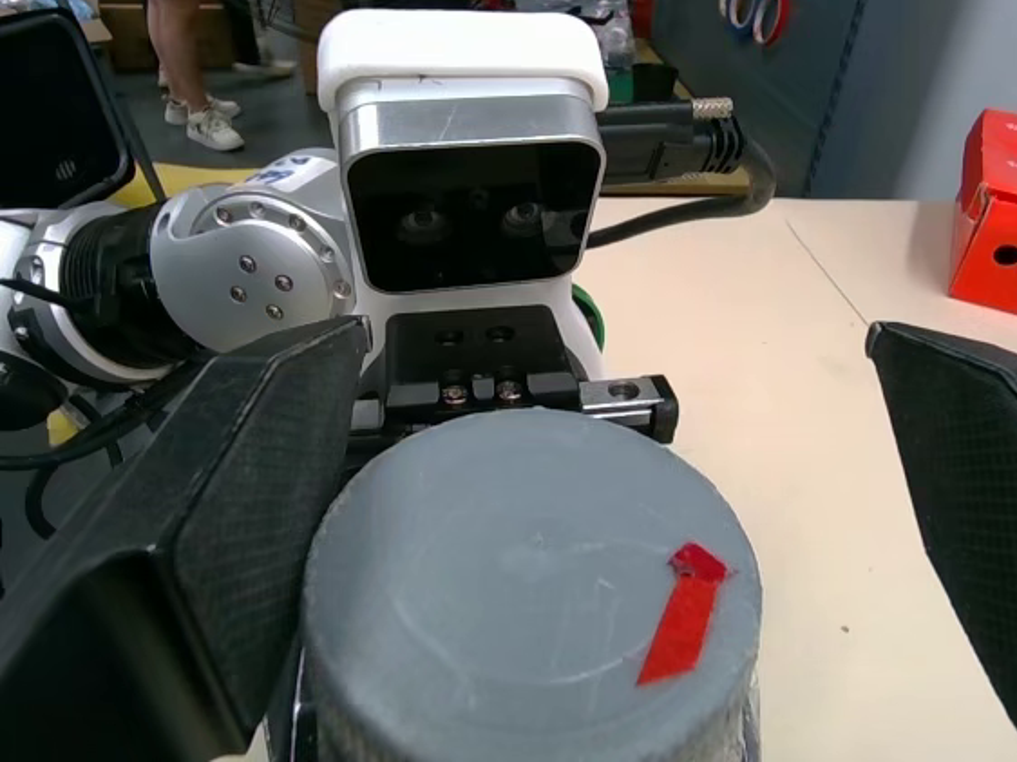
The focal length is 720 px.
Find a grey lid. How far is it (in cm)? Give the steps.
Position in the image: (525, 589)
Edge pixels: (304, 585), (760, 585)
Size in the image = 760 - 304 = 456 px
Physical size ≈ 4.6 cm
Distance from the camera = focal length × physical size / size in the image = 720 × 4.6 / 456 = 7.3 cm
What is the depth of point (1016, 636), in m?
0.068
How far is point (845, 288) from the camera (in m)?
0.583
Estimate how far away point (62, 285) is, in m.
0.244
